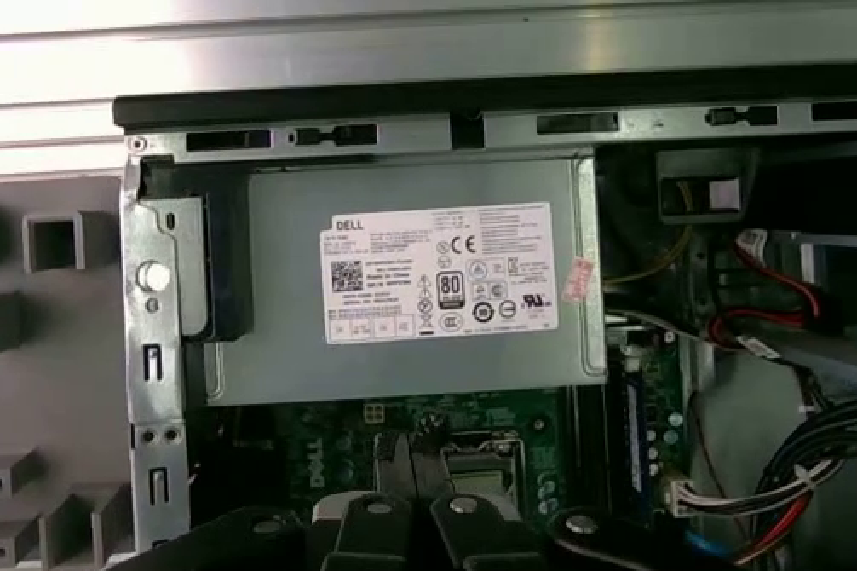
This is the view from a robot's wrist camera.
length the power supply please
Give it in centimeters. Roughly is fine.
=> 11 cm
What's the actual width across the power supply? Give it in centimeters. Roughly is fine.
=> 8 cm
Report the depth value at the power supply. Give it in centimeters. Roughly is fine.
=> 22 cm
